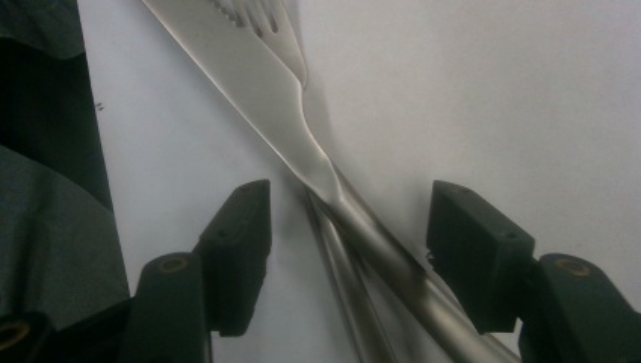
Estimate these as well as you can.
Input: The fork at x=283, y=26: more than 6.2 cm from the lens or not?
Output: yes
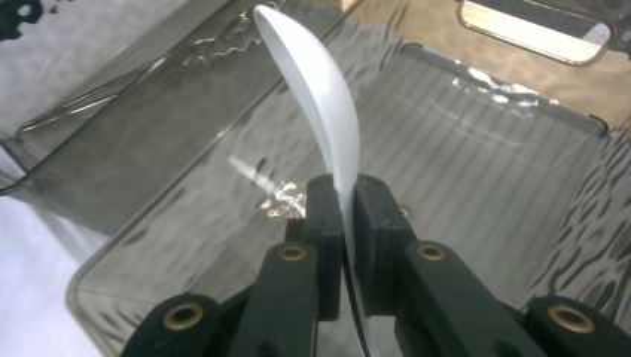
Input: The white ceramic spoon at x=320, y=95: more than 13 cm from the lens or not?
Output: no
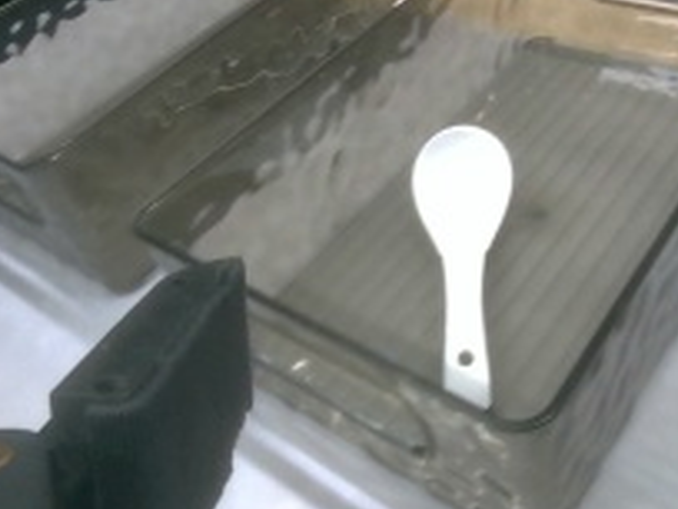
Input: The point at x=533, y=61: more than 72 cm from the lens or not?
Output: no
